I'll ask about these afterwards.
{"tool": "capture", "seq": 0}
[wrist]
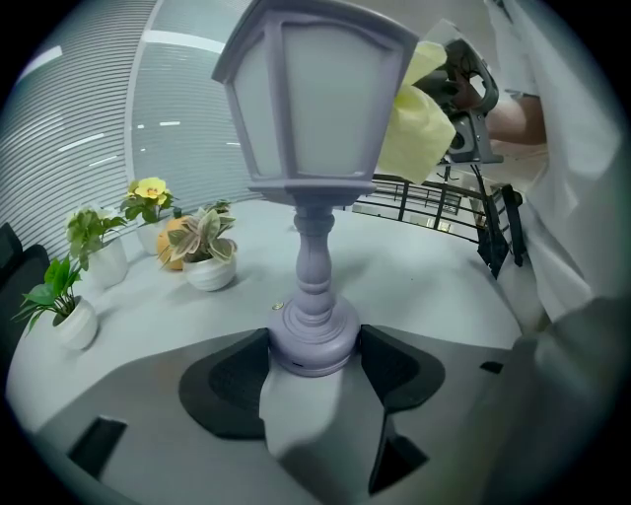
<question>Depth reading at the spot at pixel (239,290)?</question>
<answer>15.7 centimetres.</answer>
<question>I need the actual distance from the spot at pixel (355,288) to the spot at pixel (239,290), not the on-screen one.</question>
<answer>13.2 centimetres.</answer>
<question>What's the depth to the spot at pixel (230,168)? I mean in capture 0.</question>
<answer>68.2 centimetres.</answer>
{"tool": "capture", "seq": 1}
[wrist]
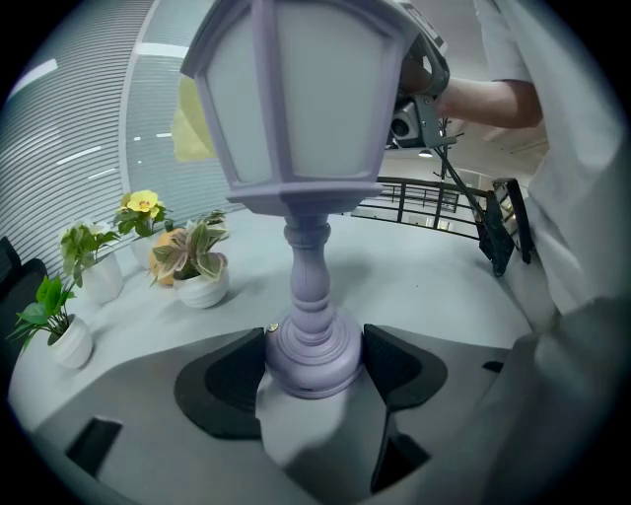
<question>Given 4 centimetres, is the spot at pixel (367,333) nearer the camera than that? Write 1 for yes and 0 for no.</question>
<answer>0</answer>
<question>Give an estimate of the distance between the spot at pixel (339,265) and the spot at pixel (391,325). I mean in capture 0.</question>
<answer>10.6 centimetres.</answer>
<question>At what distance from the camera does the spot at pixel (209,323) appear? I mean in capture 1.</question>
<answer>12.1 centimetres.</answer>
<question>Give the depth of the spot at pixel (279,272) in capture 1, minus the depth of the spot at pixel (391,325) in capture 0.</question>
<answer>8.7 centimetres.</answer>
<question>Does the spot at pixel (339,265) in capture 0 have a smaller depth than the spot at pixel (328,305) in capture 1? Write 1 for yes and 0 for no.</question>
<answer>0</answer>
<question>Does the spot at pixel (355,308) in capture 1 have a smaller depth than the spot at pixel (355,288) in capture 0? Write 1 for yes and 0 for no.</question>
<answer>1</answer>
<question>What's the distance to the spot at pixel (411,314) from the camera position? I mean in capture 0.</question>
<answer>12.6 centimetres.</answer>
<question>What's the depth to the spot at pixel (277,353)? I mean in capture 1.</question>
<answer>7.4 centimetres.</answer>
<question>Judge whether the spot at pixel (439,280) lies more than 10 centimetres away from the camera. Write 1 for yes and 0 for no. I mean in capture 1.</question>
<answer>1</answer>
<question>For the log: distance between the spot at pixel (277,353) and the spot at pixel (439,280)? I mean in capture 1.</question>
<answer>20.9 centimetres.</answer>
